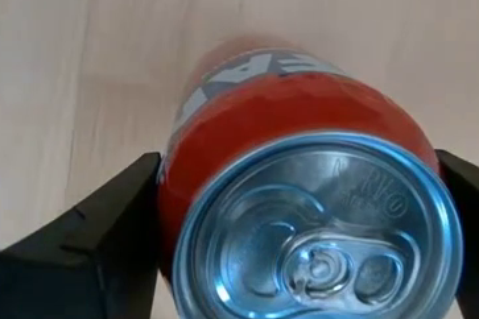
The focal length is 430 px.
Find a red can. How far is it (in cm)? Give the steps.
Location: (271, 98)
Edges: (160, 190), (445, 190)
Span in pixels = 445 - 160 = 285 px
Actual span ~ 5.4 cm
Distance from the camera = focal length * actual span / span in pixels = 430 * 5.4 / 285 = 8.1 cm
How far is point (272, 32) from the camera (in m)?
0.199
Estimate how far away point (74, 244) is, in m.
0.063
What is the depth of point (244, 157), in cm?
7.5
